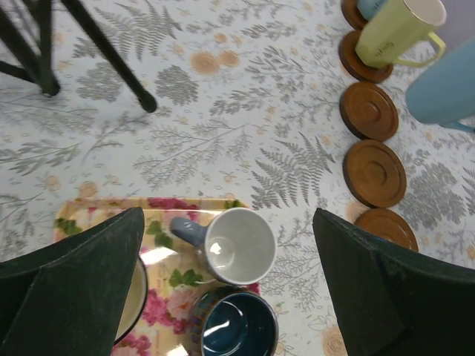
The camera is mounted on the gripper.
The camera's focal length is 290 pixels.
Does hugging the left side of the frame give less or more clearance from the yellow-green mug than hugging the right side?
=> more
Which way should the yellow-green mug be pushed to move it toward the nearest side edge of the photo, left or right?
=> right
